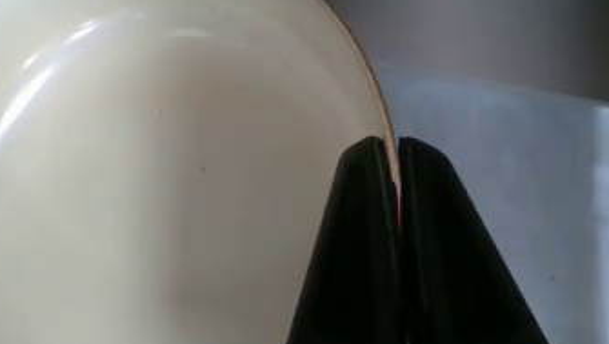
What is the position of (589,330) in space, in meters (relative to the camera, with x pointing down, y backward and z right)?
(0.184, -0.663, 0.333)

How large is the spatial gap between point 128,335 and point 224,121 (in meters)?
0.07

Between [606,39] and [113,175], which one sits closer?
[113,175]

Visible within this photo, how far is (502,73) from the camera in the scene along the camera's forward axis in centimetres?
56.8

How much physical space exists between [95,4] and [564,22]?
19.52 inches

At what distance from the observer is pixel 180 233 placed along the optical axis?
17.4cm

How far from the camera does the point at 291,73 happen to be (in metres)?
0.16

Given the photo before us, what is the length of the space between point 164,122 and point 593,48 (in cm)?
49.4

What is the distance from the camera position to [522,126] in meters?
0.70

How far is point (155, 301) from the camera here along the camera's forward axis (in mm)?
171

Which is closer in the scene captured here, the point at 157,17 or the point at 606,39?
the point at 157,17

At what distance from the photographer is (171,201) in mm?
177

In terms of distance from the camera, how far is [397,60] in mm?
603

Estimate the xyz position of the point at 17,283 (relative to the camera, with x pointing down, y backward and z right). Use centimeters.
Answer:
(3.2, -17.9, -8.3)

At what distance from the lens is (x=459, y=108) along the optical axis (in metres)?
0.72

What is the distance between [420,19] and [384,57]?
5.3 centimetres

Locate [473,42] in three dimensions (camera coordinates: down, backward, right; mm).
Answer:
(-128, -578, 169)

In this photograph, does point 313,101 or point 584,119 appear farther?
point 584,119

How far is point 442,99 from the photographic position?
73.0cm

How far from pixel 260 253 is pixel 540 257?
60.3cm

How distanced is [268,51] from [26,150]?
84 millimetres
